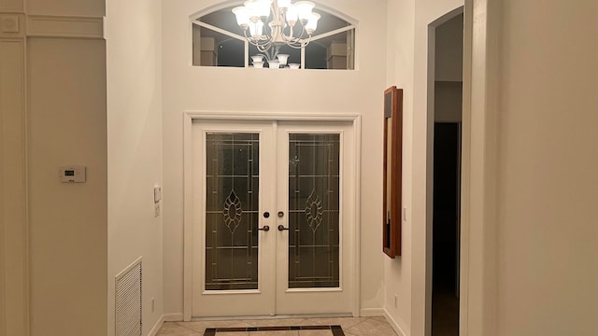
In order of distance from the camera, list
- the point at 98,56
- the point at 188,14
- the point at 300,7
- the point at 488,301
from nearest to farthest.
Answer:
the point at 488,301, the point at 98,56, the point at 300,7, the point at 188,14

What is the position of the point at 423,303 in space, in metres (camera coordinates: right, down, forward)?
(1.02, 1.11, 3.58)

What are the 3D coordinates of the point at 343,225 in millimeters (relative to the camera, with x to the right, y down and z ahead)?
(467, 605, 4613)

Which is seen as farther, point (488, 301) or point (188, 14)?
point (188, 14)

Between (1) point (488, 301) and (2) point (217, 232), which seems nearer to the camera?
(1) point (488, 301)

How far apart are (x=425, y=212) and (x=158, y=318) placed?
2.69m

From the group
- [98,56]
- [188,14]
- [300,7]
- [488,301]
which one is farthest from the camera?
[188,14]

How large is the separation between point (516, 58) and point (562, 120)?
23 cm

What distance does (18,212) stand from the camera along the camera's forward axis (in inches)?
107

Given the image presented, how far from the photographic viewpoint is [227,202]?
4.53 metres

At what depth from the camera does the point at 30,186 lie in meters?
2.73

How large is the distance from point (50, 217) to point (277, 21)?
219 cm

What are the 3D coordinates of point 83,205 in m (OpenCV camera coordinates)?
(-1.36, 0.24, 2.78)

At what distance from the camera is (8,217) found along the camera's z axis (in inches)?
106

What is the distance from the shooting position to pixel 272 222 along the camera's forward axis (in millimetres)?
4543

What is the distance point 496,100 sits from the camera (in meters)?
1.19

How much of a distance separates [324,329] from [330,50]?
284 cm

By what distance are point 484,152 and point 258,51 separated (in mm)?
3613

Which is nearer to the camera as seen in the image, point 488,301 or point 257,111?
point 488,301

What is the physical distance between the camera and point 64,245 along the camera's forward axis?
276 centimetres

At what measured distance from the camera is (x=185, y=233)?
4395 millimetres

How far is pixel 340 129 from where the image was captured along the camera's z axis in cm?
459

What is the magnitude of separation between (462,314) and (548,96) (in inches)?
27.6
